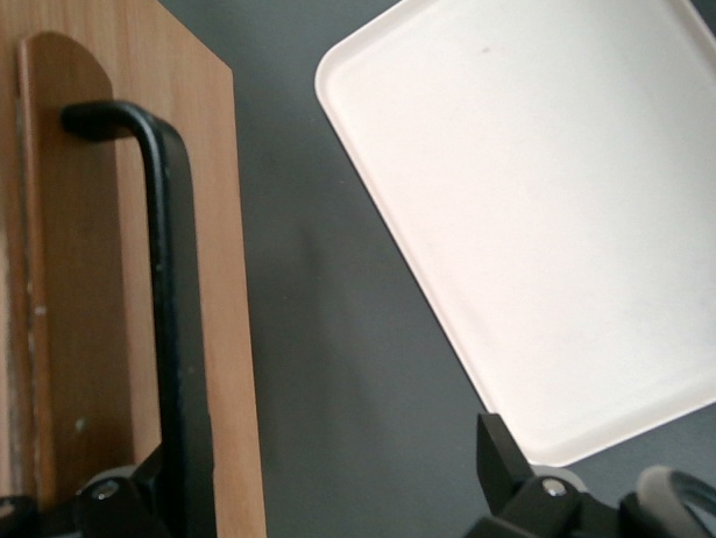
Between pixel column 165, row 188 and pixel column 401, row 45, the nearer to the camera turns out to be pixel column 165, row 188.
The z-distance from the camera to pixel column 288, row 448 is 16.0 inches.
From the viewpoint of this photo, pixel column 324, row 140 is 15.6 inches away.
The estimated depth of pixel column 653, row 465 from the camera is 13.1 inches.
